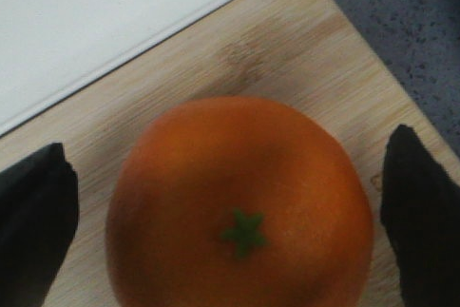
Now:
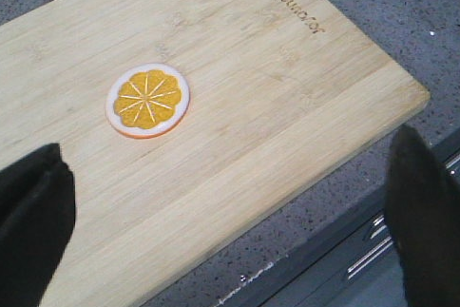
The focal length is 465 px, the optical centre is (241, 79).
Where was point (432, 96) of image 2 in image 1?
out of view
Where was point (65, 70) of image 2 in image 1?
out of view
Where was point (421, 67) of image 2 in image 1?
out of view
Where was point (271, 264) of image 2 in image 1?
out of view
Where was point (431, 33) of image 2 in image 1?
out of view
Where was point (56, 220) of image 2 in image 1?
on the gripper
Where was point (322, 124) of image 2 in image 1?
out of view
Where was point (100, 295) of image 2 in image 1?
out of view
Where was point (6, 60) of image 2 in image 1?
out of view
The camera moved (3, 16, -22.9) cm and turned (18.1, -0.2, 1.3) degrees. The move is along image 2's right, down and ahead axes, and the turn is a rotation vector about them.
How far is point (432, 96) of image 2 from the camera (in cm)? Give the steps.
In image 1: out of view, so can't triangulate
Depth ≈ 31.7 cm
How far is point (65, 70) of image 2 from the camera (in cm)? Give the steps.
In image 1: out of view, so can't triangulate
Depth ≈ 34.1 cm
